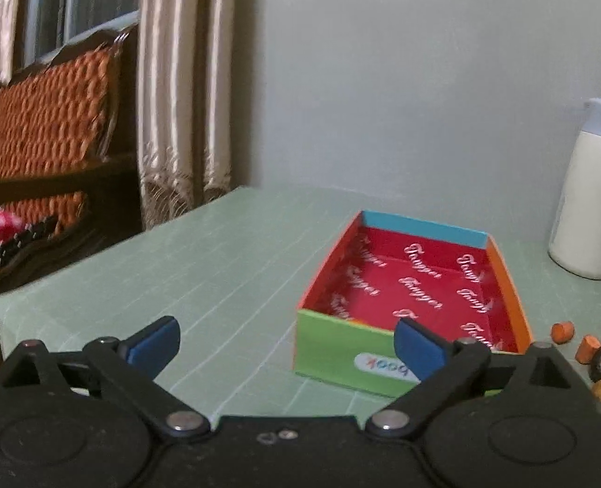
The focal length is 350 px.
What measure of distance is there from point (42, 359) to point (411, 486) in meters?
0.093

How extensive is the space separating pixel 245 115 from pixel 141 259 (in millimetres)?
445

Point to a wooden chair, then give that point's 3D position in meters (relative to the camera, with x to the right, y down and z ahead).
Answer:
(31, 146), at (-0.825, -0.298, 0.804)

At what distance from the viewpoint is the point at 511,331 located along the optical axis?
235 millimetres

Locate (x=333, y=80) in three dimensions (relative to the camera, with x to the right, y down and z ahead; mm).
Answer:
(64, -311, 612)

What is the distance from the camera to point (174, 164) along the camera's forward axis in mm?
636

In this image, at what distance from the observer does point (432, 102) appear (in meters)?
0.552

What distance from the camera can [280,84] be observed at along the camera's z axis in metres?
0.657

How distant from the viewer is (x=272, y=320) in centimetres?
30.1

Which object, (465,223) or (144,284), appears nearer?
(144,284)

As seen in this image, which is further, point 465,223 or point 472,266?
point 465,223

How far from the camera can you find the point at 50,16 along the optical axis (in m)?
1.109

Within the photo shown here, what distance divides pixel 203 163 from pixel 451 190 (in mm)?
487

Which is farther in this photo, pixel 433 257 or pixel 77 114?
pixel 77 114

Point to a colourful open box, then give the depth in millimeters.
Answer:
(340, 349), 217 millimeters

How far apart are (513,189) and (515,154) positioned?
2.46 inches

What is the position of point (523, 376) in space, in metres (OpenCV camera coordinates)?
(0.058, 0.035, 0.072)

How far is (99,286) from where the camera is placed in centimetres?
32.2

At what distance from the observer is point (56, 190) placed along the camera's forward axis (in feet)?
1.738
